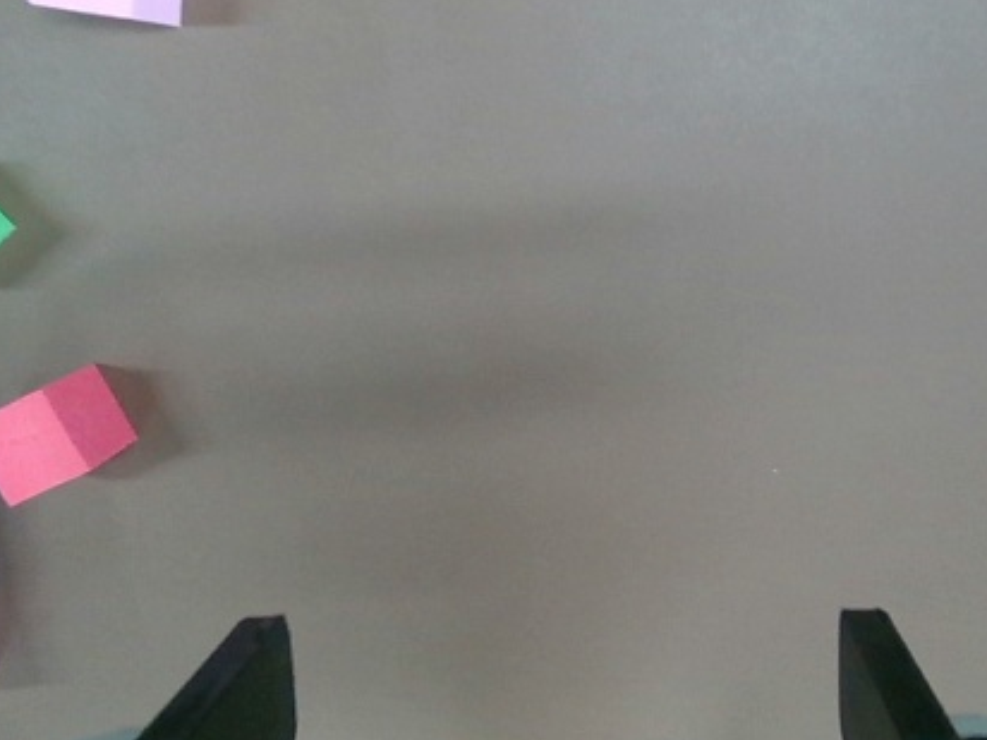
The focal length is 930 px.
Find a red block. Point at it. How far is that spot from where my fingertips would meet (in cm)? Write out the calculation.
Where the fingertips would meet: at (567, 628), depth ≈ 16.4 cm
Red block: at (51, 437), depth ≈ 57.7 cm
Ahead = object depth - fingertip depth = 57.7 - 16.4 = 41.3 cm
Right of the fingertips ≈ -35.1 cm
Down from the fingertips ≈ 3.2 cm
Distance = sqrt(ahead^2 + right^2 + down^2) = sqrt(41.3^2 + (-35.1)^2 + 3.2^2) = 54.3 cm
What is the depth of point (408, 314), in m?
0.619
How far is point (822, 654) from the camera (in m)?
0.663
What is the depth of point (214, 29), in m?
0.584
